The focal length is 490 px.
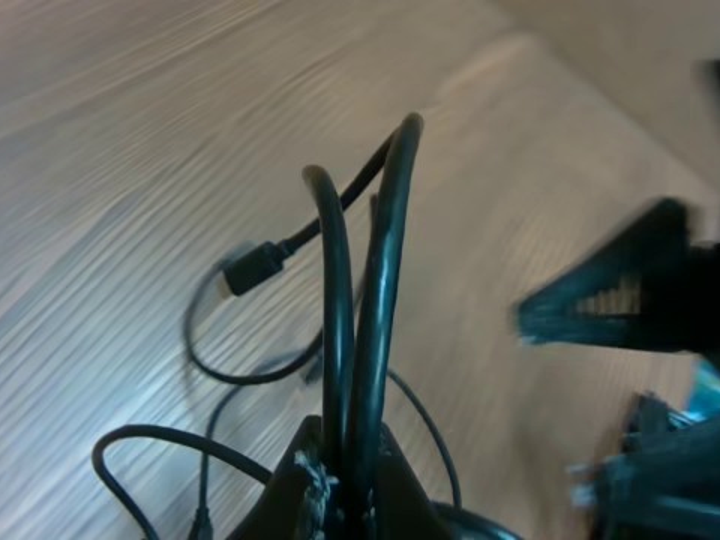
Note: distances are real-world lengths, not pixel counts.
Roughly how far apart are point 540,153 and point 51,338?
1.803 feet

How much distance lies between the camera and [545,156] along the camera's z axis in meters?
0.606

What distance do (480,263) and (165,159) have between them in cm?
31.5

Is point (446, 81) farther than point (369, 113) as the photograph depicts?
Yes

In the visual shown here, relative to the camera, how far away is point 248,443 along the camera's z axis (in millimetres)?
352

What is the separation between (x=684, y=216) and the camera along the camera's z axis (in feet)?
0.608

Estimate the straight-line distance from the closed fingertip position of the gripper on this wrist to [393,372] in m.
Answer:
0.325

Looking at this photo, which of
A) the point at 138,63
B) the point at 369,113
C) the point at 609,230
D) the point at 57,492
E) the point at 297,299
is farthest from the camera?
the point at 609,230

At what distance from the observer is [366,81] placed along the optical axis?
0.550m

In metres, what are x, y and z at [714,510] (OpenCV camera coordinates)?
(0.090, 0.061, 0.123)

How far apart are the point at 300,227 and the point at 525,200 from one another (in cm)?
27.4

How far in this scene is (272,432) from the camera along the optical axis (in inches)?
14.19

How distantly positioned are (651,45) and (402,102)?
0.354 m

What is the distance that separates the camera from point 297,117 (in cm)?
49.3

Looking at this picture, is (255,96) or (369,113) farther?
(369,113)

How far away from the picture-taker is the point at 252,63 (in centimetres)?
50.3

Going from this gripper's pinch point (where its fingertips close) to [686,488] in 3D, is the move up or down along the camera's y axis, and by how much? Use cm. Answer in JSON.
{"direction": "down", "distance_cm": 2.1}

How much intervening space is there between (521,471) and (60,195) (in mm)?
441

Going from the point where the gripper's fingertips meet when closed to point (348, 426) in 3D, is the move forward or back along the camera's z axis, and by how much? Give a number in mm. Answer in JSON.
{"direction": "back", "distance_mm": 17}

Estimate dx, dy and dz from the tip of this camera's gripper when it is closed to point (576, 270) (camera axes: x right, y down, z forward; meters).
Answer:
(0.087, -0.034, 0.097)

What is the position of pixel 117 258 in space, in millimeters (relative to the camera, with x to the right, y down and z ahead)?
(-187, -9, 373)

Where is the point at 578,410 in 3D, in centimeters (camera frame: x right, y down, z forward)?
(20.8, 13.4, 46.5)

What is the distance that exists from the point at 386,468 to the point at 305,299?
1.140 feet

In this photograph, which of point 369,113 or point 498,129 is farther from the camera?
point 498,129

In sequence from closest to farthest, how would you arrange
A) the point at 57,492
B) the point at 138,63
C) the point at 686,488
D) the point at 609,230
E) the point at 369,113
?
the point at 686,488 → the point at 57,492 → the point at 138,63 → the point at 369,113 → the point at 609,230

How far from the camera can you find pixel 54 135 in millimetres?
396

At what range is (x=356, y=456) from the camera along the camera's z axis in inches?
3.01
